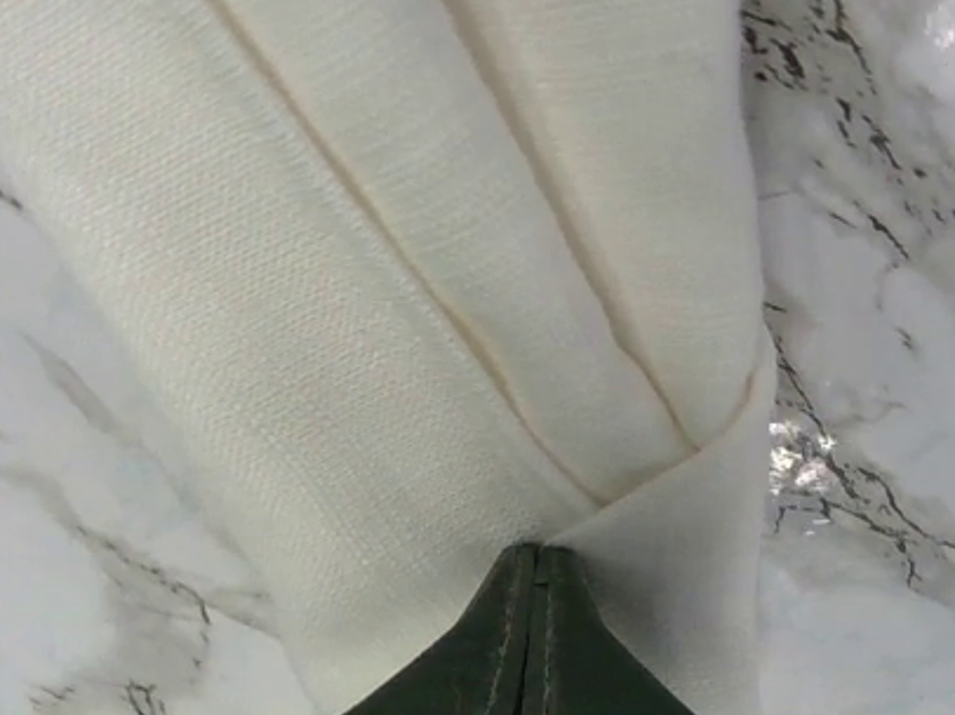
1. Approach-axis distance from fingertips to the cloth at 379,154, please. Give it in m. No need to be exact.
0.02 m
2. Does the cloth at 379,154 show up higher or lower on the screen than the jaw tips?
higher
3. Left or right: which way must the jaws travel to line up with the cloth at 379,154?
left
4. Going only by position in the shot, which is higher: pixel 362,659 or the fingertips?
the fingertips
